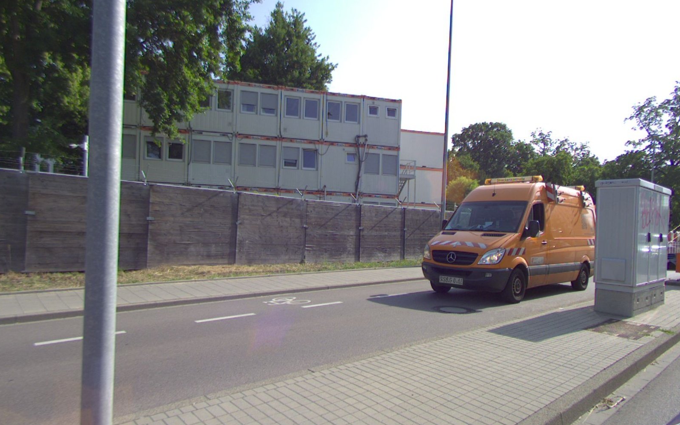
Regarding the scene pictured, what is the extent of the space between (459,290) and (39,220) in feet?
30.9

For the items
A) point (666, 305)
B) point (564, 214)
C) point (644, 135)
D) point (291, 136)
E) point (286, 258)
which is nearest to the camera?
point (666, 305)

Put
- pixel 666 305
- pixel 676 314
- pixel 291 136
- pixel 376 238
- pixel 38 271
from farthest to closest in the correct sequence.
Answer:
pixel 291 136, pixel 376 238, pixel 38 271, pixel 666 305, pixel 676 314

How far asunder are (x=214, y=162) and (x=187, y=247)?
1279 cm

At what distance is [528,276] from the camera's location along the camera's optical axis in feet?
29.2

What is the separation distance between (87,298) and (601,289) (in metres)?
8.87

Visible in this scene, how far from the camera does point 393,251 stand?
16.6m

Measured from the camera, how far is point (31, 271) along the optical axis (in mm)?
8787

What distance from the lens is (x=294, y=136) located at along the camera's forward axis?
2419 cm

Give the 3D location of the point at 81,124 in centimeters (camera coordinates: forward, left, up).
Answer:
(2647, 1628, 532)

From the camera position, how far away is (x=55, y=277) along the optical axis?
8780 mm

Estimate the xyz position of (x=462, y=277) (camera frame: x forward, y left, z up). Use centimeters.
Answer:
(862, -247, -126)

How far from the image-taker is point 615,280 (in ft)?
23.3

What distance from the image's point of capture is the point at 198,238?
1126cm

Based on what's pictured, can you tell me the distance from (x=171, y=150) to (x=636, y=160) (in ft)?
177

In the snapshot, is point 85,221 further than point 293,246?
No

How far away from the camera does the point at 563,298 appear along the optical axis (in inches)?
367

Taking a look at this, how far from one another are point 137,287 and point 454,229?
6.83 meters

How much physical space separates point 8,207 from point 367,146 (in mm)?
19084

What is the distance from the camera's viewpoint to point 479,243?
8.57m

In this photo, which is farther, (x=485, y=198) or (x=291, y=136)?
(x=291, y=136)

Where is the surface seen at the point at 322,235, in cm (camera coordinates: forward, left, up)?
(1423, 61, -75)

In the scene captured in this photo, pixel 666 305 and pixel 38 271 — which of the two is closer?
pixel 666 305
